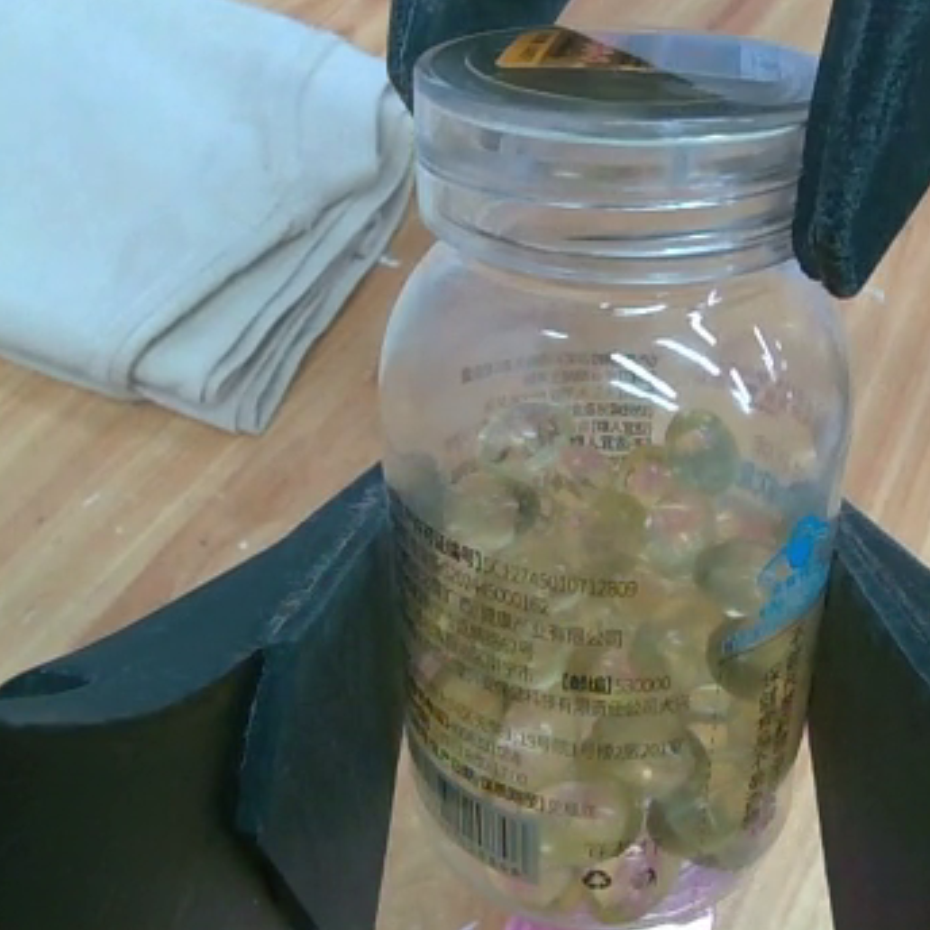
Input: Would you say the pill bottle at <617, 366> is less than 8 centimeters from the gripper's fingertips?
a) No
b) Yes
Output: b)
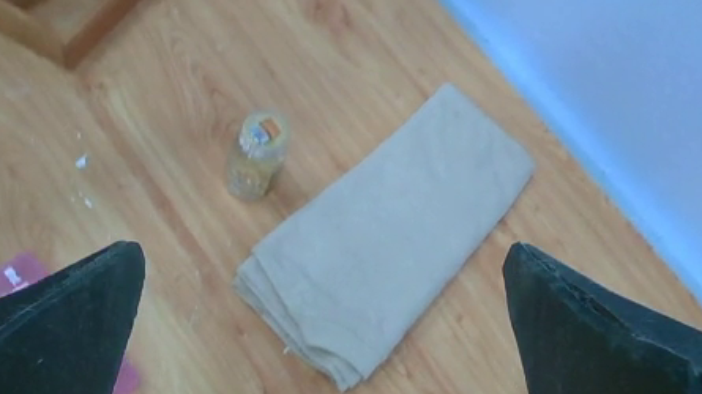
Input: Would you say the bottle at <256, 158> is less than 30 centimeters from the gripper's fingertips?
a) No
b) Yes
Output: a)
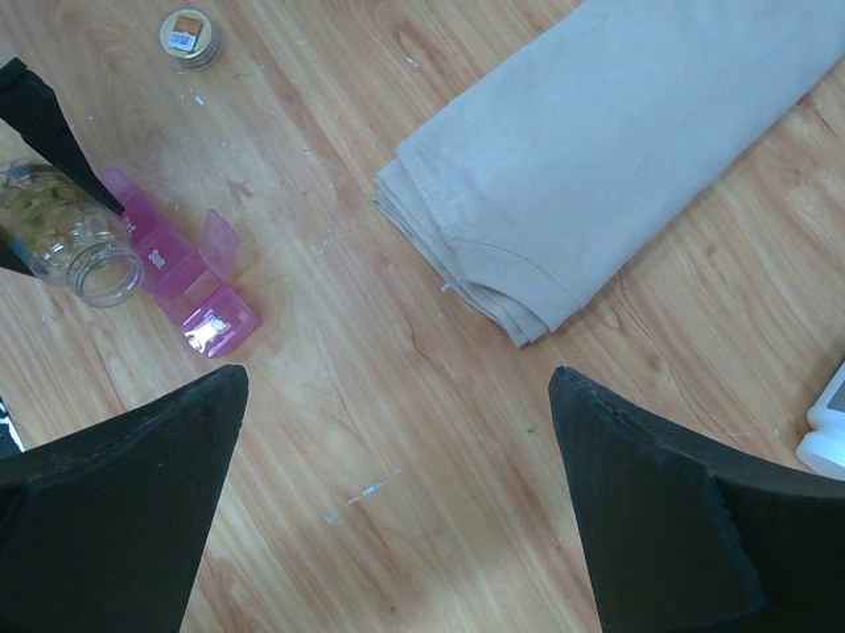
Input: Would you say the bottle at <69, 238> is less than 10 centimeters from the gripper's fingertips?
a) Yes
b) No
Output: b)
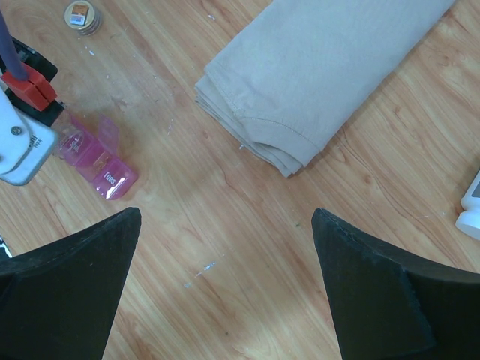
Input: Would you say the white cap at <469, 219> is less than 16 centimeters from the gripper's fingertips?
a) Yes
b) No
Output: b)
